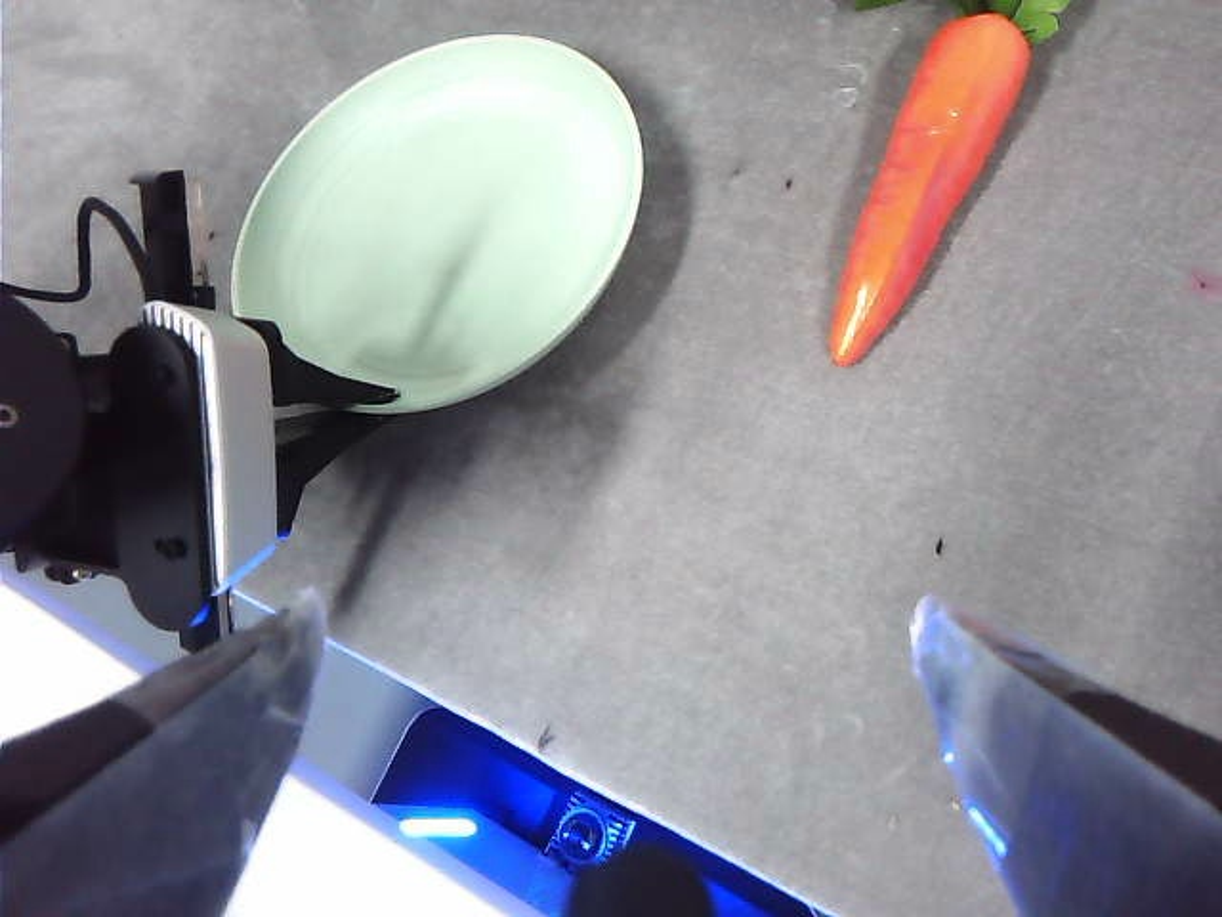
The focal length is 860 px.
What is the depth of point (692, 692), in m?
0.32
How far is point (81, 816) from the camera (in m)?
0.08
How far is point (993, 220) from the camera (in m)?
0.34
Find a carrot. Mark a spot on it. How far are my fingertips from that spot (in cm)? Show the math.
Where the fingertips would meet: at (625, 621), depth ≈ 13.4 cm
Carrot: at (928, 174), depth ≈ 32.0 cm
Ahead = object depth - fingertip depth = 32.0 - 13.4 = 18.6 cm
Right of the fingertips ≈ 11.2 cm
Down from the fingertips ≈ -13.0 cm
Total distance = √(ahead² + right² + down²) = √(18.6² + 11.2² + (-13.0)²) = 25.3 cm
